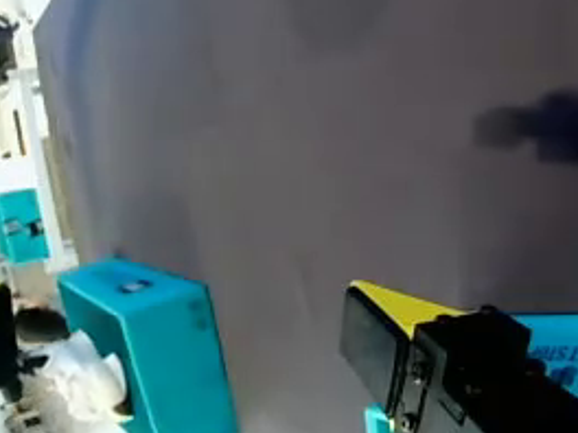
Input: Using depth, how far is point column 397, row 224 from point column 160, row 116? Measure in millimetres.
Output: Just about 410 millimetres.
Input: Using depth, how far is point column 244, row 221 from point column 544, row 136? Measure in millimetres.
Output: Just about 374 millimetres.
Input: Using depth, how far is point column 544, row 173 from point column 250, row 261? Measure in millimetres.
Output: Just about 377 millimetres.
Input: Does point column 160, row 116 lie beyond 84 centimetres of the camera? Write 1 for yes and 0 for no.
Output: 0
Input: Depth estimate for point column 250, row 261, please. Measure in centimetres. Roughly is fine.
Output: 59 centimetres from the camera.
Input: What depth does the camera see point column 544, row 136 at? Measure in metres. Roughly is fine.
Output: Point column 544, row 136 sits about 0.29 metres away.
